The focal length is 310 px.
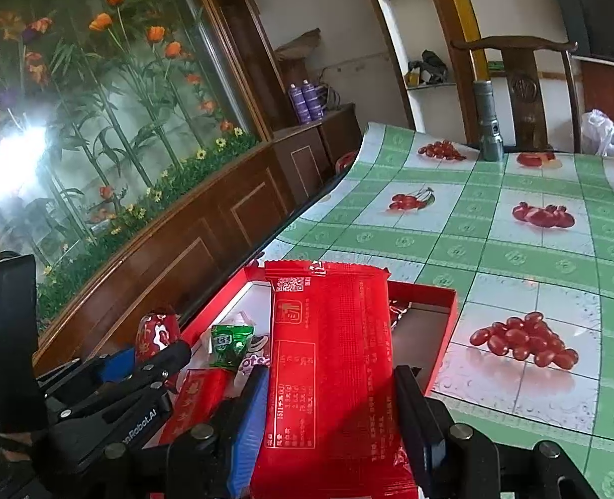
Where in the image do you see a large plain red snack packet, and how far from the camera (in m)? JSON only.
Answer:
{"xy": [330, 379], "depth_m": 0.103}

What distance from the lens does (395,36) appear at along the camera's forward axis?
1144 mm

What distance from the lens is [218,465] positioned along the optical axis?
0.194ft

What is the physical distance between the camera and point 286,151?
1.43 meters

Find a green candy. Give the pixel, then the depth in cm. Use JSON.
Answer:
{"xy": [230, 344], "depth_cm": 27.9}

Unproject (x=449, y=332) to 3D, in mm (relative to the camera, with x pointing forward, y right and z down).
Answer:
(220, 113, 64)

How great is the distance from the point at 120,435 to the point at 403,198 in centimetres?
45.3

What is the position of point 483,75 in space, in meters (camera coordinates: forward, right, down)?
(1.070, 0.756, -0.822)

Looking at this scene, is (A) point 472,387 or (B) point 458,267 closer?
(A) point 472,387

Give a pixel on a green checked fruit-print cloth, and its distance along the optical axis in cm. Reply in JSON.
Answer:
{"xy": [561, 264], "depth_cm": 23.9}

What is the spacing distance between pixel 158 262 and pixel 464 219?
0.95 metres

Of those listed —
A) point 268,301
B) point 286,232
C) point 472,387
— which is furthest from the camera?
point 286,232

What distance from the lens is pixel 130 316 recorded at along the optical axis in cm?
90.0

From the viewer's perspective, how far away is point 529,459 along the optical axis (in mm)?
51

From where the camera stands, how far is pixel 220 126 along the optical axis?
1252 millimetres

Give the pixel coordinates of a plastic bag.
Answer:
(607,133)

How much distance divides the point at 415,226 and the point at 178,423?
0.35 m

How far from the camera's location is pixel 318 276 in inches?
5.47

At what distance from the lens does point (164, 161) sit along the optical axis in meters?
1.07

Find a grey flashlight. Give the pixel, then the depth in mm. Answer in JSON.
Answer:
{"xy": [489, 118], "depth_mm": 441}

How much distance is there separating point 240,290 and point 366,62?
1.54 meters

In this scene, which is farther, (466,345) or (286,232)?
(286,232)

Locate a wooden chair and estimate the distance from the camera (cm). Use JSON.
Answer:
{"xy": [526, 88], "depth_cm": 73.9}
